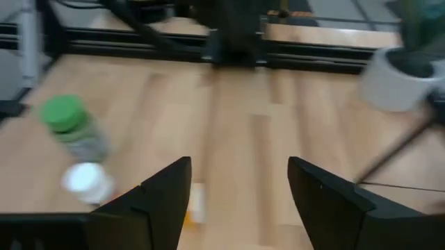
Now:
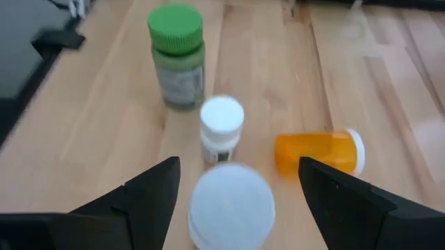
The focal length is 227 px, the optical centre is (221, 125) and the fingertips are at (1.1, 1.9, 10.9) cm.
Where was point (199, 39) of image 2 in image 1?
[73, 121]
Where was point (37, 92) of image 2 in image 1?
out of view
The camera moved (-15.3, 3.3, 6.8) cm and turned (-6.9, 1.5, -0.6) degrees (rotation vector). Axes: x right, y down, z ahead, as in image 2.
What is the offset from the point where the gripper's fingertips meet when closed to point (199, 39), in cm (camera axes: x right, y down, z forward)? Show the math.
In image 1: (73, 121)
Lens distortion: small
With the camera's turn undone = (73, 121) rotated by (6.9, -1.5, 0.6) degrees = (63, 92)
Disparity in x = 63 - 199 = -136 px
Pixels from centre = 63 - 221 = -158 px
Depth = (focal length * move right - pixels from centre * move ahead) / disparity = (227 * (-15.3) - (-158) * 6.8) / (-136) = (-3473.1 - (-1074.4)) / (-136) = -2398.7 / (-136) = 17.6 cm
Right of the camera ~ -1.8 cm
Down from the camera ~ -6.8 cm
From the fingertips = (right, down, depth) - fingertips = (-1.8, -6.8, 17.6) - (1.1, 1.9, 10.9) = (-2.9, -8.7, 6.7) cm
If I closed now, would that point be between the fingertips? no
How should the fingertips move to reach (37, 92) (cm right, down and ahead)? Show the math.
In image 1: out of view, so can't triangulate
Depth ~ 25.1 cm
Right of the camera ~ -20.6 cm
Down from the camera ~ -3.8 cm
From the fingertips = (right, down, depth) - fingertips = (-20.6, -3.8, 25.1) - (1.1, 1.9, 10.9) = (-21.7, -5.7, 14.2) cm
If I closed now, would that point be between the fingertips? no
